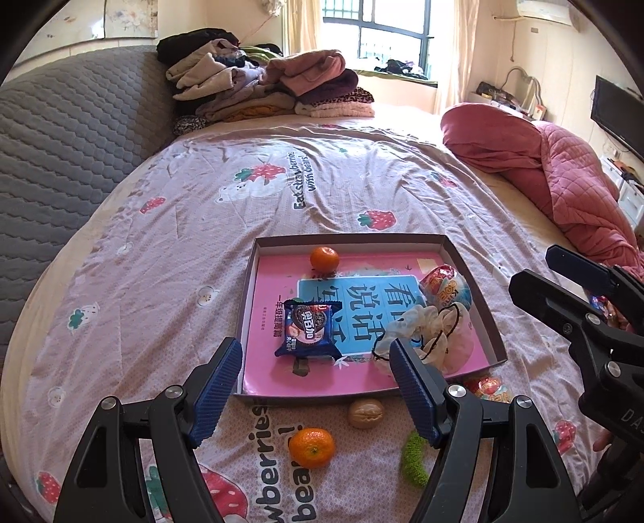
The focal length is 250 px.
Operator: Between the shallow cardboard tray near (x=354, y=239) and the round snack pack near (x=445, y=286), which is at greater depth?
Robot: the shallow cardboard tray
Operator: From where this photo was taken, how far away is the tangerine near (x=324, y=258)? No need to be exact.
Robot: around 324 millimeters
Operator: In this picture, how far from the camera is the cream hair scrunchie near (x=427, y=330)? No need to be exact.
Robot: around 240 millimeters
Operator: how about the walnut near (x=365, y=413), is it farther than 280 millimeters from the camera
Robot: no
